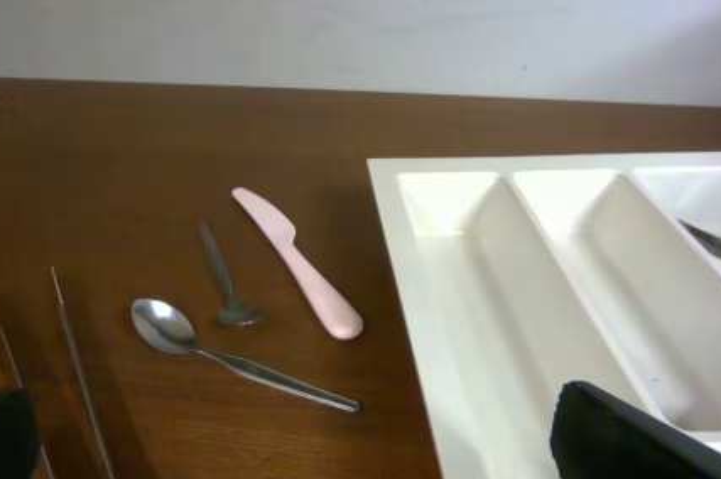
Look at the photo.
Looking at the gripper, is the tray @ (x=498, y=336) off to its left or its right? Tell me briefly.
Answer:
My answer: right.
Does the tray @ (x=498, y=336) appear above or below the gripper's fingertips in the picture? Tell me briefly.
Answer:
In the picture, the tray @ (x=498, y=336) is above the gripper's fingertips.
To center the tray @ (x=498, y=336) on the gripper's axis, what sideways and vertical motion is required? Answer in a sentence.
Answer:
Move the gripper 11.8 cm to the right and 13.2 cm down.
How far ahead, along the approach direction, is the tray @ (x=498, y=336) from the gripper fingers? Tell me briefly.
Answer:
19.1 cm or so.
